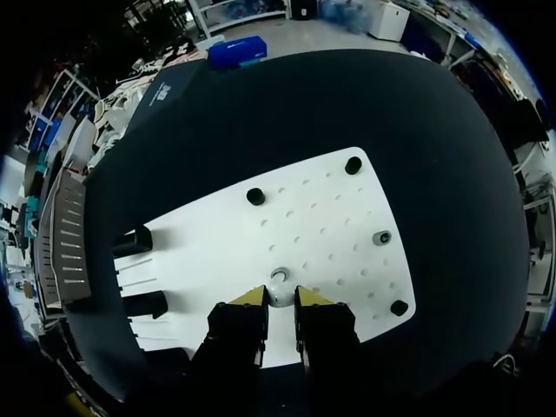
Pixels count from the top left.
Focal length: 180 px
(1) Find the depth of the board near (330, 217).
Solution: The depth is 5.3 in.
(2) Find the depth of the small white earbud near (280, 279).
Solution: The depth is 5.0 in.
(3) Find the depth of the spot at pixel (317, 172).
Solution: The depth is 5.6 in.
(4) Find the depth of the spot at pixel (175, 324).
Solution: The depth is 5.2 in.
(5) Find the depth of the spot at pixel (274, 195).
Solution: The depth is 5.6 in.
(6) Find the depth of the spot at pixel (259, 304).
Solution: The depth is 3.9 in.
